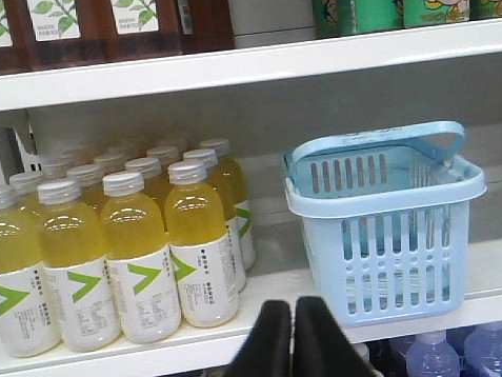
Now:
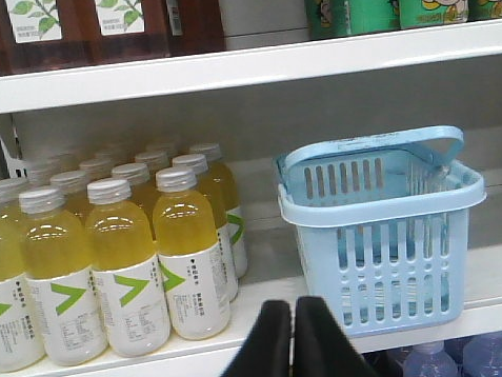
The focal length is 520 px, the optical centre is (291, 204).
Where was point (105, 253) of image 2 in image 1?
[119, 243]
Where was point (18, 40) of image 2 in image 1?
[38, 38]
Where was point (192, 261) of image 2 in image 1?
[202, 251]
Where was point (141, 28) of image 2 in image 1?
[155, 27]
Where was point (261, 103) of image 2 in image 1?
[268, 100]
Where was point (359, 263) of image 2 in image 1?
[363, 254]
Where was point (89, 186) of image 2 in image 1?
[105, 179]
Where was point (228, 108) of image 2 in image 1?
[237, 105]
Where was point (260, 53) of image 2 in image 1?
[269, 51]
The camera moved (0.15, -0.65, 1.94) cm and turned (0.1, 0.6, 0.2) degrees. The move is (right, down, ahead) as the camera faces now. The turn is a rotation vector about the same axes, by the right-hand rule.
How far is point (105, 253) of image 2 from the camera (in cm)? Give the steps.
Match in image 1: (119, 243)
Lens distortion: small
With the camera's turn undone = (119, 243) rotated by (-0.1, -0.6, -0.2) degrees = (113, 245)
Shift in x = 113 − 105 = 8 px, too small to triangulate
Depth by eye ≈ 51.3 cm
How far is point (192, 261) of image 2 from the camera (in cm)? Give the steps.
Match in image 1: (202, 251)
Lens distortion: small
With the camera's turn undone = (202, 251) rotated by (-0.1, -0.6, -0.2) degrees = (197, 252)
Shift in y = 252 − 261 = -9 px, too small to triangulate
Depth by eye ≈ 53.2 cm
